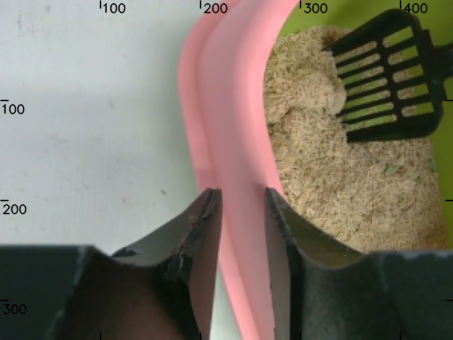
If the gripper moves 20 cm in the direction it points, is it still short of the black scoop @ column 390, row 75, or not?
no
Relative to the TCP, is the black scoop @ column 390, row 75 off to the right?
yes
